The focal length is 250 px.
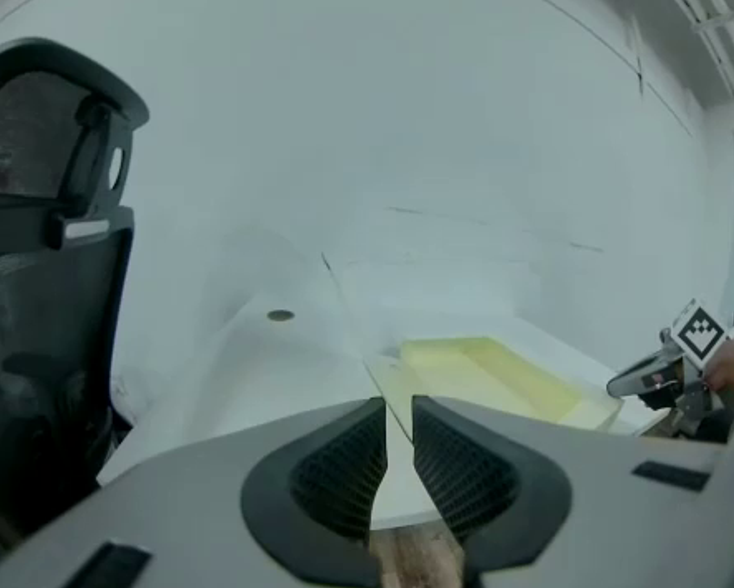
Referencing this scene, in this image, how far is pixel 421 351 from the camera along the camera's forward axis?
0.497 m

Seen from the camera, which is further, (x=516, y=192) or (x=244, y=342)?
(x=516, y=192)

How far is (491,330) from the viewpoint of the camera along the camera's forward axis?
2.266 feet

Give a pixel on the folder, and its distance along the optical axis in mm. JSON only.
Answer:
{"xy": [487, 373], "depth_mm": 451}

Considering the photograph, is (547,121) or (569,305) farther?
(569,305)

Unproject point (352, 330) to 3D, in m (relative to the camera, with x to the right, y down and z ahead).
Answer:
(-0.037, 0.089, 0.610)

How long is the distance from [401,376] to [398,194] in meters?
0.525

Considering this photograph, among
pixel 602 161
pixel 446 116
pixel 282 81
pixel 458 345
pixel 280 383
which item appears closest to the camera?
pixel 280 383

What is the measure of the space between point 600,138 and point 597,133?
0.030 m

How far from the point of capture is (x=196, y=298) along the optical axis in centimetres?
72.4

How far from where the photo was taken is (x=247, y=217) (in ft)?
2.238

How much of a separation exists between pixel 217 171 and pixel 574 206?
1.283 metres

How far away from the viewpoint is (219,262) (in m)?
0.705

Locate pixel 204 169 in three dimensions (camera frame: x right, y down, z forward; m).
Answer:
(-0.486, -0.354, 0.631)

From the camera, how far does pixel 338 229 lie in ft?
2.356

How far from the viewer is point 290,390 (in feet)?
1.234

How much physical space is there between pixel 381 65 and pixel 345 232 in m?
0.542

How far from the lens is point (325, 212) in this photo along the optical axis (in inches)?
27.62
